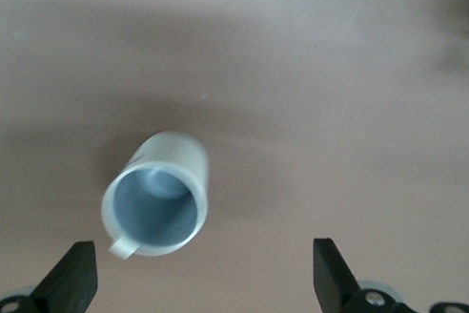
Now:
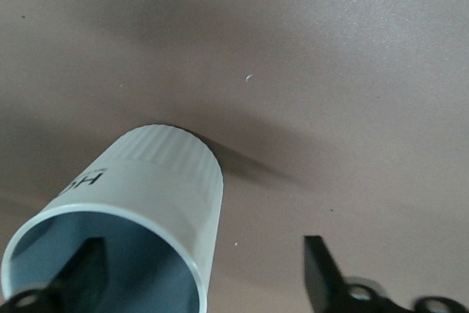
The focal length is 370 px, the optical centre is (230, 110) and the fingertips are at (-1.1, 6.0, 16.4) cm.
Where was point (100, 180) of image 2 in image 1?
[145, 156]
